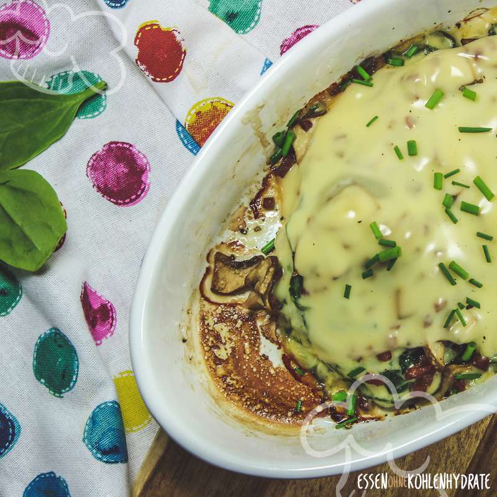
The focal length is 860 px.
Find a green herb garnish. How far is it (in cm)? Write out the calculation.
Position in the image: (473, 129)
Edge pixels: (457, 128), (491, 130)
Apparent size = √((491 − 457)² + (130 − 128)²) = 34 px
Physical size ≈ 1.3 cm
Depth = focal length × physical size / apparent size = 860 × 1.3 / 34 = 32.9 cm
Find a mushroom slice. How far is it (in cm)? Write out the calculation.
Position in the image: (232, 273)
Edge pixels: (210, 286), (261, 255)
Apparent size = √((261 − 210)² + (286 − 255)²) = 60 px
Physical size ≈ 2.5 cm
Depth = focal length × physical size / apparent size = 860 × 2.5 / 60 = 35.8 cm
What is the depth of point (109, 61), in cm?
38.3
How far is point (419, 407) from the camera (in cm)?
34.9
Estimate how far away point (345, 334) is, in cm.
33.6
